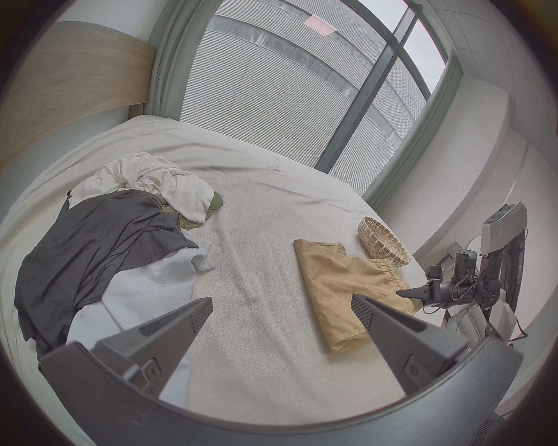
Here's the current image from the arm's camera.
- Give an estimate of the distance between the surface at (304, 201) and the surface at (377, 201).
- 163 cm.
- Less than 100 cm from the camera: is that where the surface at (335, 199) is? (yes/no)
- Yes.
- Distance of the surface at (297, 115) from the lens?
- 109 cm.
